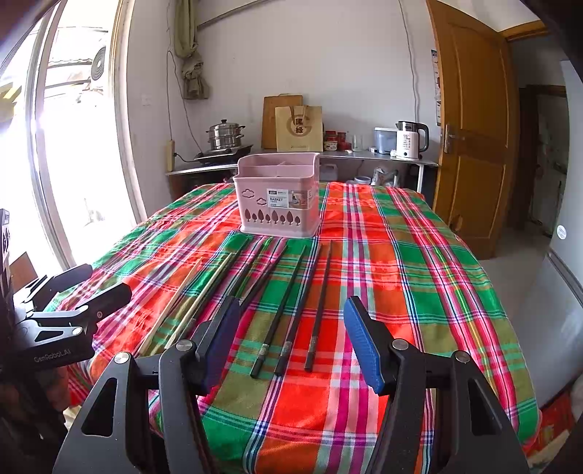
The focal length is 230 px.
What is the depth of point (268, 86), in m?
1.445
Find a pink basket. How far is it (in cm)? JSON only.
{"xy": [276, 186], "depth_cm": 36.8}
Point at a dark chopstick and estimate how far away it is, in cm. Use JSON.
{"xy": [286, 351], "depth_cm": 20.1}
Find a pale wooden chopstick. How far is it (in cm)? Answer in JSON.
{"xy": [189, 279], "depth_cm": 31.0}
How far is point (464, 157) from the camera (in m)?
1.024
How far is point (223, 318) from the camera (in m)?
0.093
